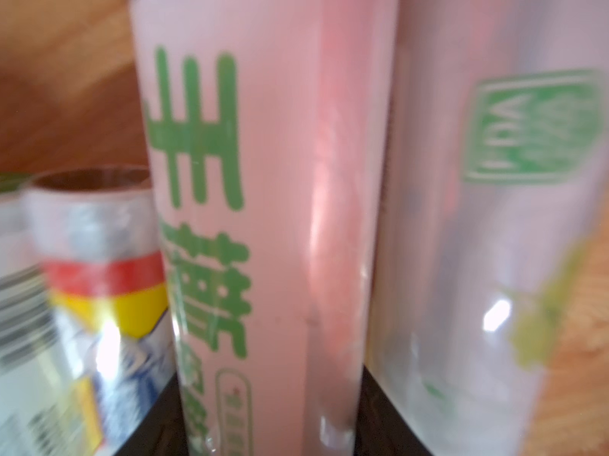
Need to know the nearer one: pixel column 112, row 138 or pixel column 110, row 263. Answer in a sentence. Of pixel column 112, row 138 and pixel column 110, row 263, the lower depth value goes to pixel column 110, row 263.
What is the direct line distance between pixel column 114, row 53 and pixel column 112, row 138? Answer in a sentence. Measured in 3D, the distance from pixel column 114, row 53 to pixel column 112, row 138 is 2.6cm.
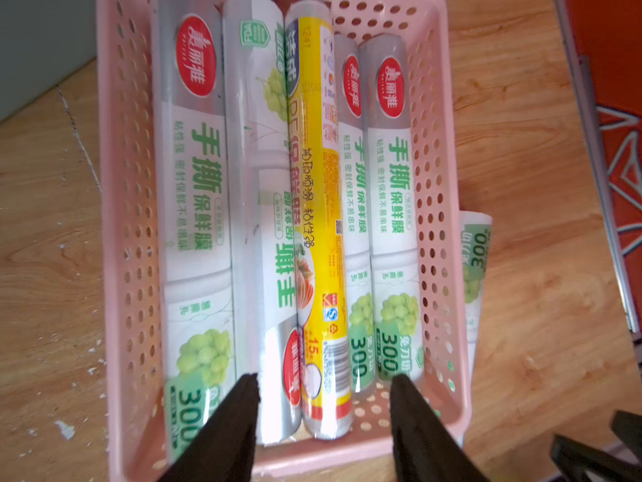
Need to know the nearer one: the yellow roll at column 318, row 209 or pixel column 388, row 239. Answer in a sentence. Of the yellow roll at column 318, row 209 and pixel column 388, row 239, the lower depth value goes to the yellow roll at column 318, row 209.
What is the direct line distance between the yellow roll at column 318, row 209 and pixel column 388, row 239? Answer in a sentence. Measured in 3D, the distance from the yellow roll at column 318, row 209 to pixel column 388, row 239 is 7.7cm.
